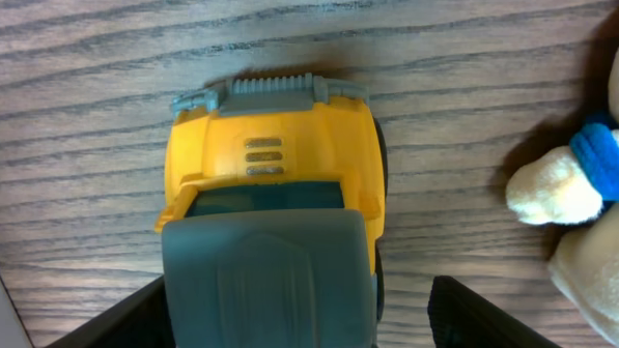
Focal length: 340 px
Out of pixel (364, 142) and pixel (34, 324), which is closer in?
=> pixel (364, 142)
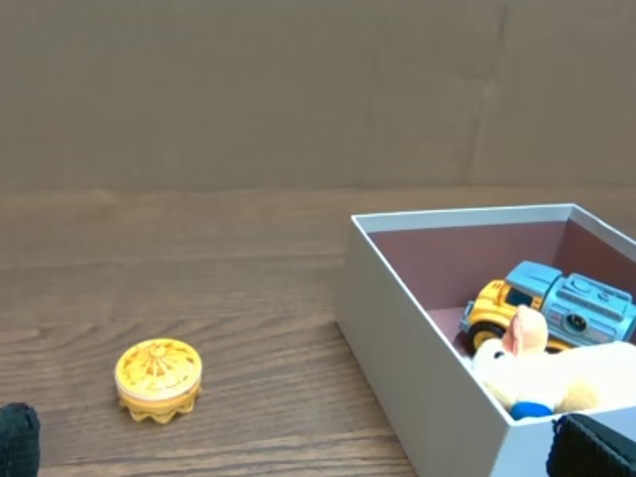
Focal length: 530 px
Out of pixel (238, 439) and pixel (70, 130), which is closer in?
=> pixel (238, 439)
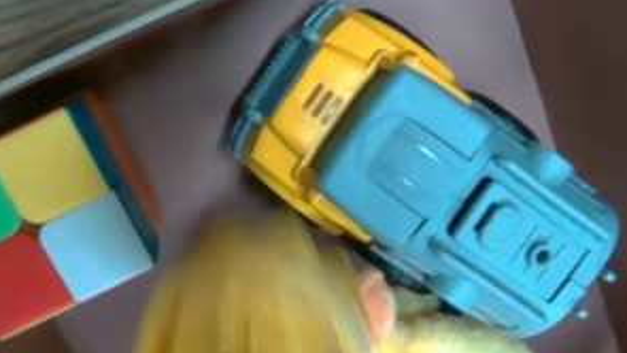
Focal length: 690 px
Out of pixel (287, 143) and pixel (530, 39), which is closer in?
=> pixel (287, 143)
